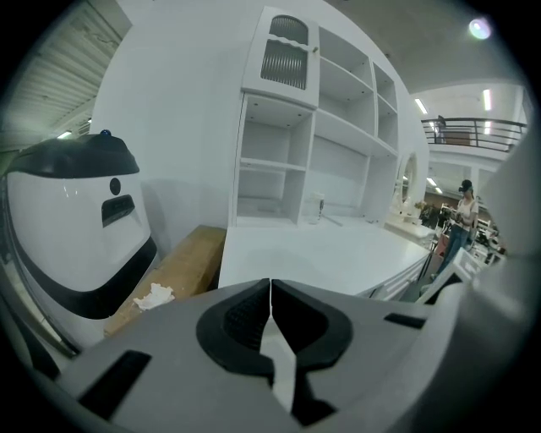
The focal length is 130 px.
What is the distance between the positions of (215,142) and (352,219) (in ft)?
3.347

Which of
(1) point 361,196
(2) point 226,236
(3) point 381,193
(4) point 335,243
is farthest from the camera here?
(1) point 361,196

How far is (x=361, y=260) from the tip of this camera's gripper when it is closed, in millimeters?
381

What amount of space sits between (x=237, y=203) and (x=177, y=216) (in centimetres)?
39.0

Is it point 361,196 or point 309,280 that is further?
point 361,196

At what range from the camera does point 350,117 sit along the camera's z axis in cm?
65.3

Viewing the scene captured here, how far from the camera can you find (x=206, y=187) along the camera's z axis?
2.190 ft

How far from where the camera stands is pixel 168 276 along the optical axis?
291mm

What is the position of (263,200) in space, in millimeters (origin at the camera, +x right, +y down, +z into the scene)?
(-41, -96, 738)

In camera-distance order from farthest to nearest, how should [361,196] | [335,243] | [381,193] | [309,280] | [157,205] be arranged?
[361,196]
[381,193]
[157,205]
[335,243]
[309,280]

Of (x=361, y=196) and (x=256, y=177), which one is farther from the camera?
(x=361, y=196)

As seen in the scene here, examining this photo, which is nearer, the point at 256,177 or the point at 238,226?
the point at 238,226

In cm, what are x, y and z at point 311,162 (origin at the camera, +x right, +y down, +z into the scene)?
(26.0, -34.0, 75.2)

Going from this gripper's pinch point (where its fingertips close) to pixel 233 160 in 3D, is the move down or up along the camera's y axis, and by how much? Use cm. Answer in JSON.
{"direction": "up", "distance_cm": 25.3}

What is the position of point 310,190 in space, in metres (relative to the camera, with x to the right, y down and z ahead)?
(0.265, -0.169, 0.808)

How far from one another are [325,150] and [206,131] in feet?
2.368

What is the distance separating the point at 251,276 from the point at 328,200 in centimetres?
79.4

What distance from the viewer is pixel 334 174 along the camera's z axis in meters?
0.812

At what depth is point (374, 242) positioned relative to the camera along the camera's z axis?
1.605 ft

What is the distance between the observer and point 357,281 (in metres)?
0.257

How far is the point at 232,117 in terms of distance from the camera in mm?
579

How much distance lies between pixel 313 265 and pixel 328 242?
180mm

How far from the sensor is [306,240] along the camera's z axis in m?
0.452

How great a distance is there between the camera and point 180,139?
554mm

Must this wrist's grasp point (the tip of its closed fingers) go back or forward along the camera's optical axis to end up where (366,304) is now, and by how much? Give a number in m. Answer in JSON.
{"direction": "back", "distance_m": 0.057}

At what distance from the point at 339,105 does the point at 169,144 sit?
1.109m

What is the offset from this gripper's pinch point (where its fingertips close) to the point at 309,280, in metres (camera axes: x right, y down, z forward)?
(0.080, 0.089, 0.151)
